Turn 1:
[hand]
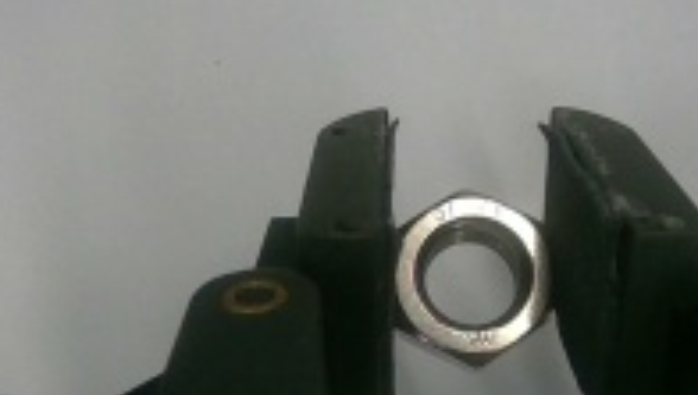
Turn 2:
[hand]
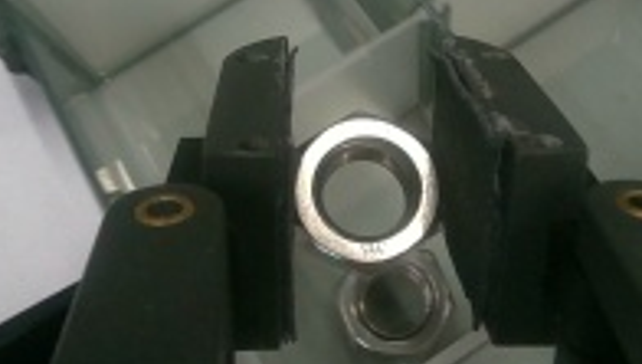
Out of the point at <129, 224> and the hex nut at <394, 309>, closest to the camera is the point at <129, 224>.
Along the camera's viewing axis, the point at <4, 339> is 69 mm out.
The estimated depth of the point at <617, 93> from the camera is 154 mm.
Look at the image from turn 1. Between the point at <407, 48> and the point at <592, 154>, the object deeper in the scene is the point at <407, 48>.
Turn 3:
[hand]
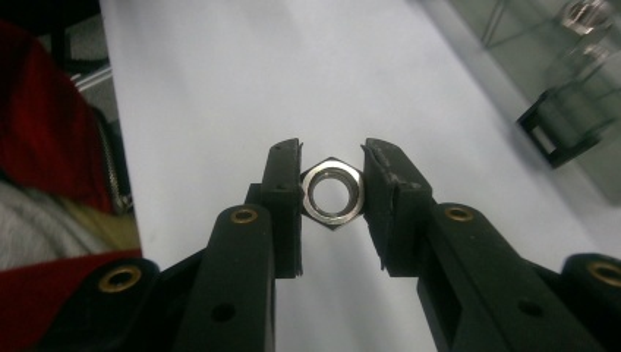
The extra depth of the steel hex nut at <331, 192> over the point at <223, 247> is 93 mm.
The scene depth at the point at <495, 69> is 163 mm.
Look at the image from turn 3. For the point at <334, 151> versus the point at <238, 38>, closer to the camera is the point at <334, 151>.
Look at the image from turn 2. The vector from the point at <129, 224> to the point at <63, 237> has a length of 97 mm.
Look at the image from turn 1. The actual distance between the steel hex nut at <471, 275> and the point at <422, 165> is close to 26 mm.
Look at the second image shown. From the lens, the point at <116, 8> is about 147 mm away.
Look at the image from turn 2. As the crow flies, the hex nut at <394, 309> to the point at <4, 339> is 92 mm.
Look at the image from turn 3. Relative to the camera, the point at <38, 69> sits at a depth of 196 mm.
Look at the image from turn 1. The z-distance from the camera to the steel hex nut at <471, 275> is 126 mm.
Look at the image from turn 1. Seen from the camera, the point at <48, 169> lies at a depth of 160 mm.
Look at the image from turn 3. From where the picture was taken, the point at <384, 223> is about 80 mm away.
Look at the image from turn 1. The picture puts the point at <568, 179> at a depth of 91 mm.
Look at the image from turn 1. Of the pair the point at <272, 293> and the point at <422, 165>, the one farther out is the point at <422, 165>.
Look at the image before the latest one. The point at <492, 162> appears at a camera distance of 79 mm.
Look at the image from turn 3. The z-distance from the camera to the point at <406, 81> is 170 mm.
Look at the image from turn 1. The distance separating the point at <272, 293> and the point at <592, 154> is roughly 41 mm.
